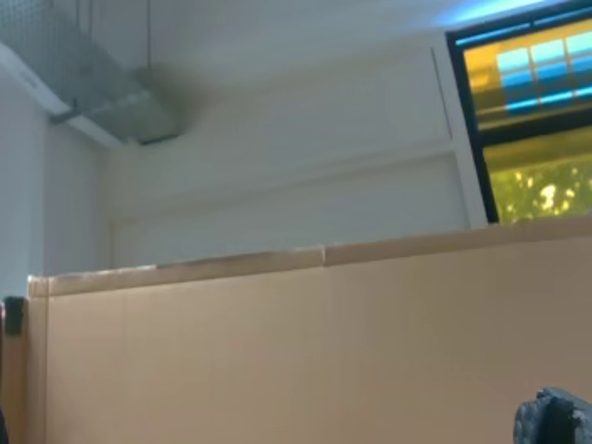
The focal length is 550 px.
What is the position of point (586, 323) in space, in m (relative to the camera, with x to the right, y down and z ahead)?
(0.390, 0.137, 0.749)

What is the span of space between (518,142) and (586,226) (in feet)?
7.596

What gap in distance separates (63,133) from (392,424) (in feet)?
9.640

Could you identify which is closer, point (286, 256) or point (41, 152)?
point (286, 256)

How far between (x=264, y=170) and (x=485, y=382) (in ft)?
8.184

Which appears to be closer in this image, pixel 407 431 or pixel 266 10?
pixel 407 431

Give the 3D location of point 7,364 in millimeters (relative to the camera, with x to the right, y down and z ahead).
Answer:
(-471, 232, 863)

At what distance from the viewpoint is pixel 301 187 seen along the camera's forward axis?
307.9cm

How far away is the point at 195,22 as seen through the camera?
298.3 cm

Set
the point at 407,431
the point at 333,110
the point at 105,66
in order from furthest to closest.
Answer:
the point at 333,110, the point at 105,66, the point at 407,431

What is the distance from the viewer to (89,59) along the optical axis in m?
2.784

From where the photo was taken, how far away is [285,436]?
2.596ft

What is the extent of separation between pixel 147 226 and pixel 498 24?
231.1cm

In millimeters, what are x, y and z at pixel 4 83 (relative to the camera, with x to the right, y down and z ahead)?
(-1680, -798, 3049)

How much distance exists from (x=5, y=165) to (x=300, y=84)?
171.5 centimetres

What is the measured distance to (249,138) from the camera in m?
3.226

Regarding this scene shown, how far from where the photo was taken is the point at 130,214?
3.330 m

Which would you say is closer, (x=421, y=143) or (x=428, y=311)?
(x=428, y=311)

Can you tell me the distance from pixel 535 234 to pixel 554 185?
2277 mm

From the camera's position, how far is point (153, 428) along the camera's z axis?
0.834m

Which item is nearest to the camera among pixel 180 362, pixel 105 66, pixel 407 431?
pixel 407 431

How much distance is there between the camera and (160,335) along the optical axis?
871mm

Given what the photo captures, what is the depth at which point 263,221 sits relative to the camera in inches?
122.05
